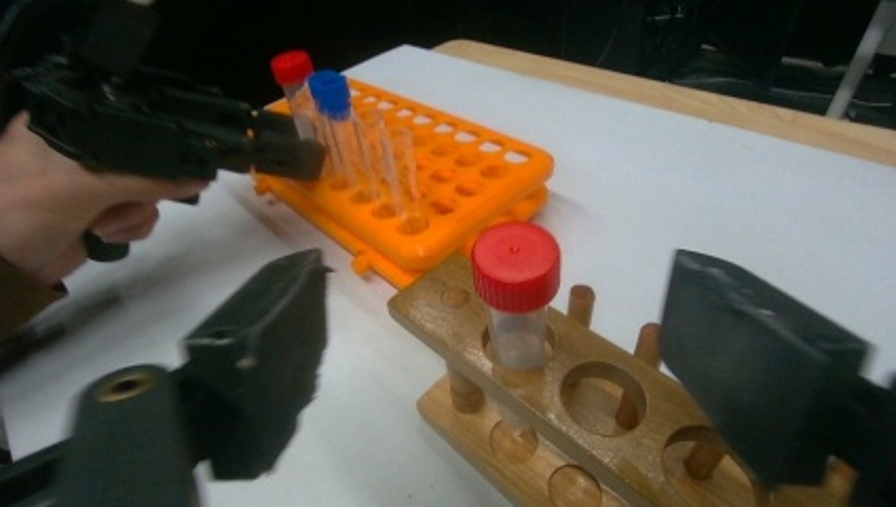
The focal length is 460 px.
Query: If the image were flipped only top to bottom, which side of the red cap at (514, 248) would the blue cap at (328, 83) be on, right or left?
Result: left
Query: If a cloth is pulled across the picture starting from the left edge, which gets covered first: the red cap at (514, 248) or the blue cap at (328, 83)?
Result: the blue cap
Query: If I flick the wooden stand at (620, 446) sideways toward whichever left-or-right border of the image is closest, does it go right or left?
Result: right
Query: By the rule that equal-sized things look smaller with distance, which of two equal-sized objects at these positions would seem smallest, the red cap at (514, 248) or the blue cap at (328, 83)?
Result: the blue cap
